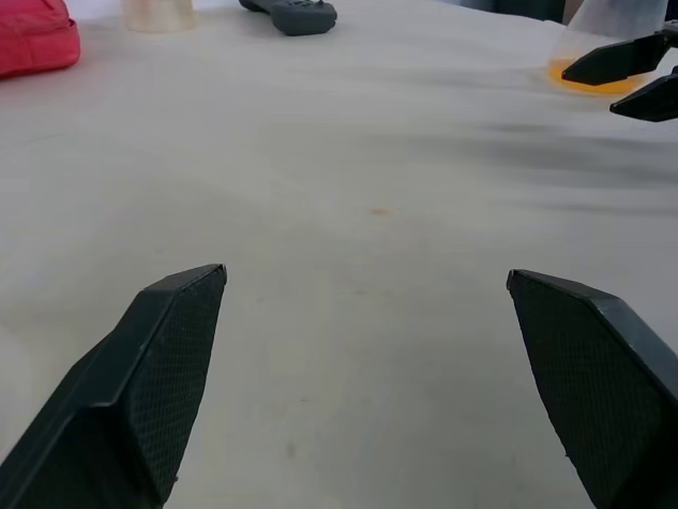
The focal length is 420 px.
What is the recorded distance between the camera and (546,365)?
85 millimetres

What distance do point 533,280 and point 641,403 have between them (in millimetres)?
36

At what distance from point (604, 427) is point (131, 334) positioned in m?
0.08

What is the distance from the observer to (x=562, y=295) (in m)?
0.08

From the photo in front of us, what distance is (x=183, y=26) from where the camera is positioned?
60.3 cm

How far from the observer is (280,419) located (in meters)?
0.15

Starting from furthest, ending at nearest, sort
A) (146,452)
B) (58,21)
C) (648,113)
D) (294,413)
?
(58,21) > (648,113) > (294,413) > (146,452)

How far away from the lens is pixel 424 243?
0.23 m

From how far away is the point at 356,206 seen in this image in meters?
0.25

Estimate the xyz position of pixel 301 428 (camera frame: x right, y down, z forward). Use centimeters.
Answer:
(-1.3, 6.0, 14.5)

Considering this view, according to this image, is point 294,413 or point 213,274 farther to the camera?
point 294,413

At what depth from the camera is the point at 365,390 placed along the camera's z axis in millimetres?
155

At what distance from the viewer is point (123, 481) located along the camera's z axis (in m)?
0.06

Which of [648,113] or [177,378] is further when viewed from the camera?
[648,113]

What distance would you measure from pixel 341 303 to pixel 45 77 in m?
0.44

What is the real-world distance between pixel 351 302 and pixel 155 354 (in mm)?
133

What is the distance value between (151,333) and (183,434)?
0.02 meters

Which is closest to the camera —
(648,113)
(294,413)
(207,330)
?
(207,330)

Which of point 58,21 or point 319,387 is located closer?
point 319,387

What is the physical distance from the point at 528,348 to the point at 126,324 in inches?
3.20

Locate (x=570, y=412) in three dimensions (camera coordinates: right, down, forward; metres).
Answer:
(0.042, 0.029, 0.076)

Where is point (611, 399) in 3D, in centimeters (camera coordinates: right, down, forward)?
(4.3, 2.3, 6.6)

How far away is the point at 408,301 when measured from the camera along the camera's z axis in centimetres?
19.1
